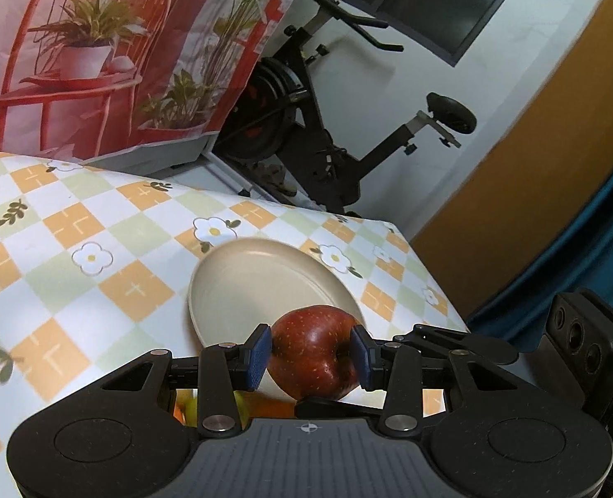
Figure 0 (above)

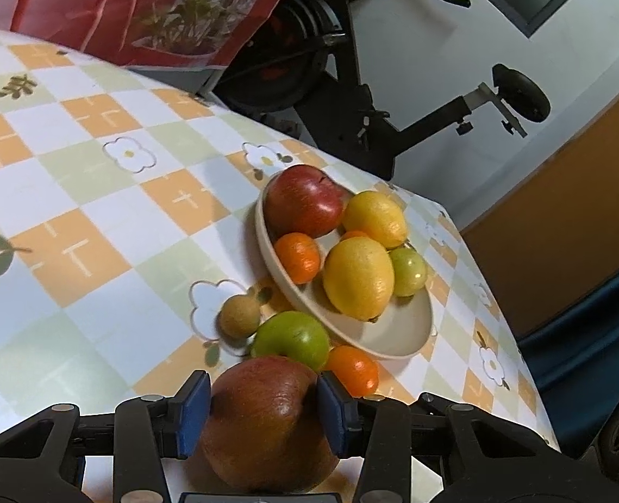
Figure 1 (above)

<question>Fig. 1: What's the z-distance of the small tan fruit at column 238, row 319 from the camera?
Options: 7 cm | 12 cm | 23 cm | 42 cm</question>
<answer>23 cm</answer>
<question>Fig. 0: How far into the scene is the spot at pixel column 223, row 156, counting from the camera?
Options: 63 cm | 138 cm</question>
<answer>138 cm</answer>
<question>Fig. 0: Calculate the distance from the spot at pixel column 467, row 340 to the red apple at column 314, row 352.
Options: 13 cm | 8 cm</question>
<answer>13 cm</answer>
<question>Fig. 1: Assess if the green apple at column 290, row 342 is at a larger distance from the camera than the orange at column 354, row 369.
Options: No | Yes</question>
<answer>No</answer>
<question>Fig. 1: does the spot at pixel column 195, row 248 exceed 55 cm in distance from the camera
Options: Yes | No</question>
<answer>No</answer>
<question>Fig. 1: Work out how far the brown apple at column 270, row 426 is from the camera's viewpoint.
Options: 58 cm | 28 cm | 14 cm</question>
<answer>14 cm</answer>
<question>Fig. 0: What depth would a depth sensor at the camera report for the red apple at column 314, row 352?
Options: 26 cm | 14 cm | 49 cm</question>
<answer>14 cm</answer>
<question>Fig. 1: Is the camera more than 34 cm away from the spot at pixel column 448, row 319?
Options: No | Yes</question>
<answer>Yes</answer>
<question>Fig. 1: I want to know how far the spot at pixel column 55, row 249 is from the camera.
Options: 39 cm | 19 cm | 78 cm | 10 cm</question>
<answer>19 cm</answer>
